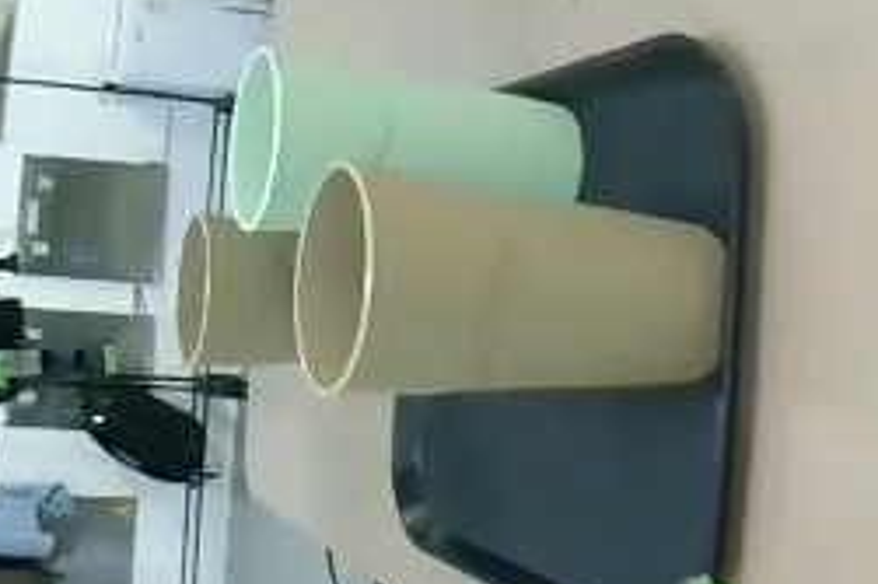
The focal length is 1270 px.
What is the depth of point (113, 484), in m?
4.30
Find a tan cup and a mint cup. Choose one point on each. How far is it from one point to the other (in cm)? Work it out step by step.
Tan cup: pixel (428, 288), depth ≈ 42.9 cm
Mint cup: pixel (306, 113), depth ≈ 54.9 cm
Offset in the image plane ≈ 8.6 cm
Depth offset = 54.9 - 42.9 = 12.0 cm
Total distance = √(offset in the image plane² + depth offset²) = √(8.6² + 12.0²) = 14.8 cm
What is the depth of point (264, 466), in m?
1.13
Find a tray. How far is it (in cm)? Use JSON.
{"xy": [585, 501], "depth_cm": 58.1}
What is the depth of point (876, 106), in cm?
40.8
